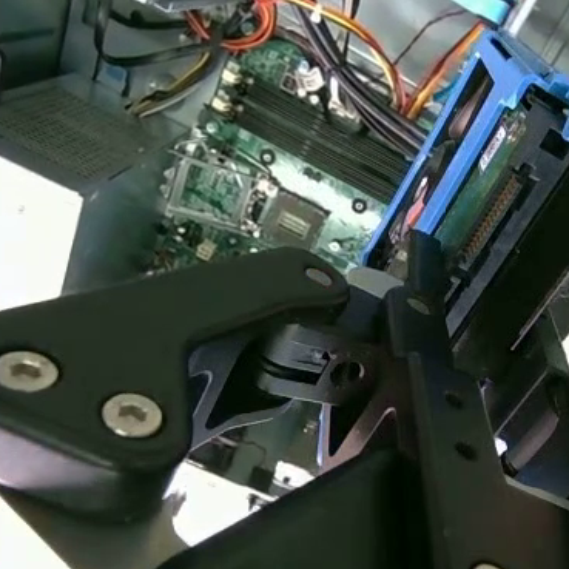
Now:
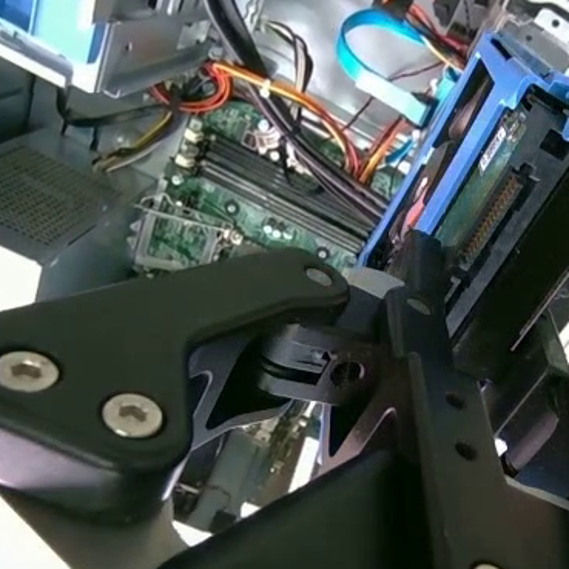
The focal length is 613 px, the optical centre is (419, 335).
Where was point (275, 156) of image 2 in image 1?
[314, 100]
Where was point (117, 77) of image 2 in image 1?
out of view
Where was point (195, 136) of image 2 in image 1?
[233, 77]
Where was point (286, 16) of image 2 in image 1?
out of view
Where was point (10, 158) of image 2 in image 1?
[43, 96]
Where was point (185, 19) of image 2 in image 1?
out of view
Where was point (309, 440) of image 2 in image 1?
hidden
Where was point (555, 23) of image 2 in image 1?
out of view
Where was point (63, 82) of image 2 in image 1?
out of view
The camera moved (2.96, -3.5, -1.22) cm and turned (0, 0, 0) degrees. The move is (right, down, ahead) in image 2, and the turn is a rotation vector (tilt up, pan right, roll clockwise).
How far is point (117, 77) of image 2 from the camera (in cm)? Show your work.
In image 1: out of view, so can't triangulate
Depth by eye ~ 29.3 cm
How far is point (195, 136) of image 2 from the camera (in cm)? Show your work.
In image 1: (233, 77)
Lens distortion: small
Without the rotation = (233, 77) rotated by (0, 0, 0) degrees = (233, 77)
Parallax in y = 77 - 136 = -59 px
Pixels from centre = 77 - 335 = -258 px
Depth = (focal length * move down - pixels from centre * move ahead) / parallax = (613 * (-3.5) - (-258) * (-1.22)) / (-59) = (-2145.5 - 314.76) / (-59) = -2460.26 / (-59) = 41.7 cm
